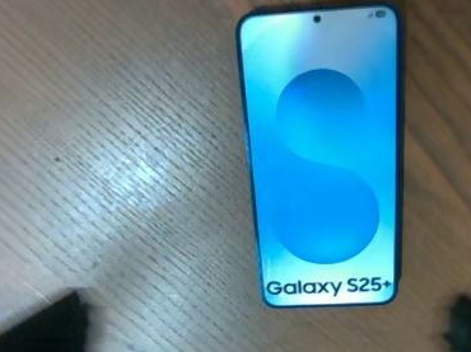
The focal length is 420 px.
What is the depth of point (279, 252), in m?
0.221
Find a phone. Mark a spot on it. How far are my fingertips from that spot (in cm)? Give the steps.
Where the fingertips would meet: at (267, 313), depth: about 9.5 cm
Phone: at (321, 52), depth: about 19.0 cm
Ahead = object depth - fingertip depth = 19.0 - 9.5 = 9.5 cm
Right of the fingertips: about 2.4 cm
Down from the fingertips: about -8.6 cm
Total distance = sqrt(ahead^2 + right^2 + down^2) = sqrt(9.5^2 + 2.4^2 + (-8.6)^2) = 13.0 cm
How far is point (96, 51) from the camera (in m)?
0.202
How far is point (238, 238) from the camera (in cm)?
22.9
